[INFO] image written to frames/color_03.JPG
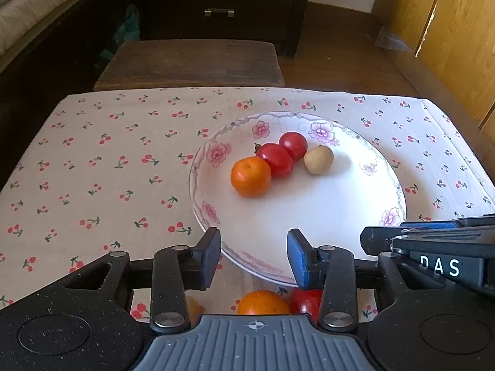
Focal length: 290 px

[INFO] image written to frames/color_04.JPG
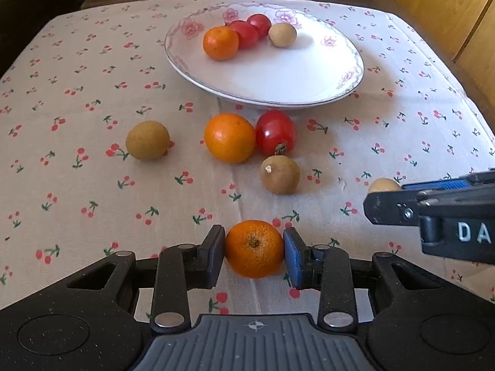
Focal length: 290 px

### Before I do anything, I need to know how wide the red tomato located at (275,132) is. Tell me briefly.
The red tomato located at (275,132): about 28mm.

